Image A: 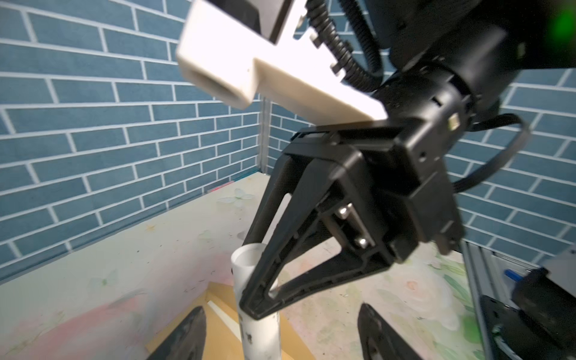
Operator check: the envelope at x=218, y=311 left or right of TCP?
left

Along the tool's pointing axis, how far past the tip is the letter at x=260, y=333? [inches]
0.3

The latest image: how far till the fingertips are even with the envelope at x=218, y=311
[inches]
6.4

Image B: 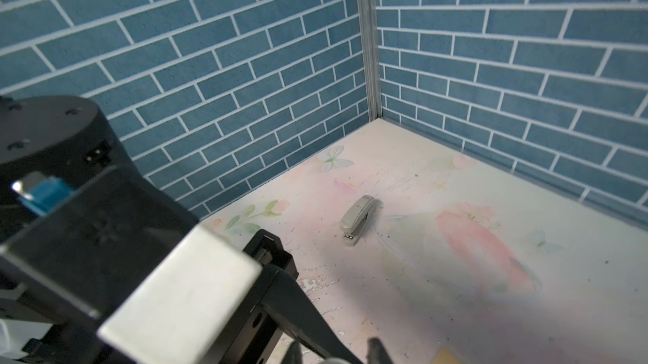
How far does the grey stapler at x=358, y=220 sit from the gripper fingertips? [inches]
14.7

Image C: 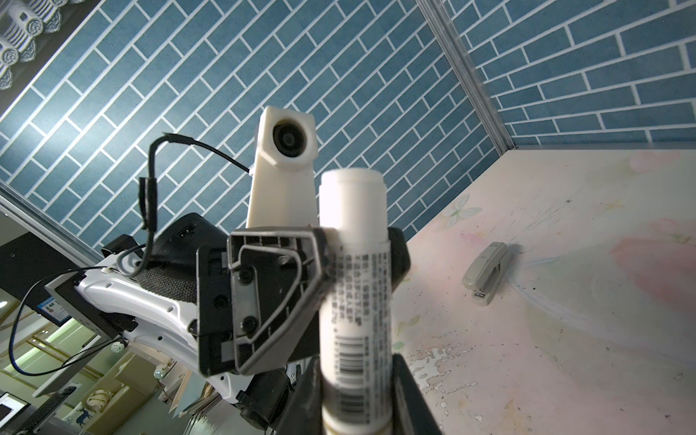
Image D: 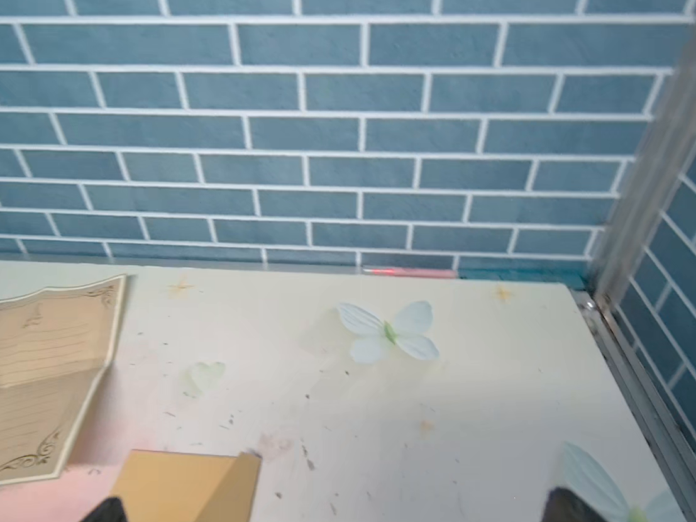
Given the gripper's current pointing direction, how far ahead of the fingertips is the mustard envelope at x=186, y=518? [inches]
5.7

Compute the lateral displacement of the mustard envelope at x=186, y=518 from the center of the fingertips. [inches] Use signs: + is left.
+4.1

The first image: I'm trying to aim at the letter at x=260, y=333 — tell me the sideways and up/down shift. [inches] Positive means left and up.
(+0.4, -1.1)

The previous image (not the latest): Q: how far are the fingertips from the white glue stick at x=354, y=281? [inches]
1.5

